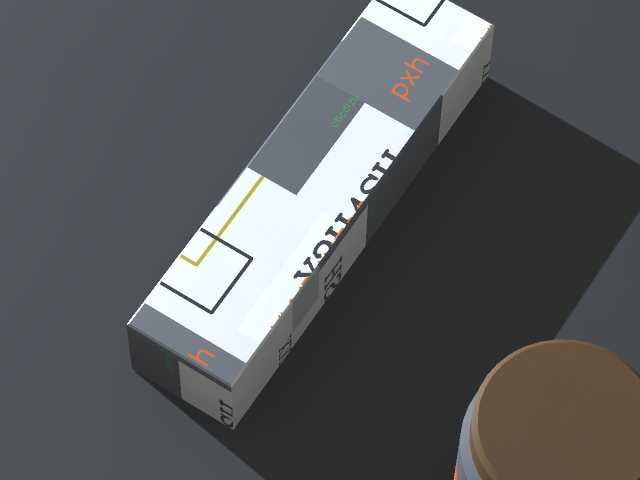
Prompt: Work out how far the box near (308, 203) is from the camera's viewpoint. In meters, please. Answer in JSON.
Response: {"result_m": 0.995}

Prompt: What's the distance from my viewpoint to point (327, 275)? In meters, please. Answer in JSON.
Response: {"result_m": 1.001}

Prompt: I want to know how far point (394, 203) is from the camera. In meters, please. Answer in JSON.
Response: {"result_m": 1.038}

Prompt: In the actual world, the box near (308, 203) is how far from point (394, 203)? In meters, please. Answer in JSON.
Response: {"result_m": 0.055}

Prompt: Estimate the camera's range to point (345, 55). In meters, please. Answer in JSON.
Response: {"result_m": 1.025}

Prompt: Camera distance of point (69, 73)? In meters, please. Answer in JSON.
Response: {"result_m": 1.067}

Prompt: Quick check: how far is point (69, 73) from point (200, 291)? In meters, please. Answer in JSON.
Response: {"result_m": 0.138}

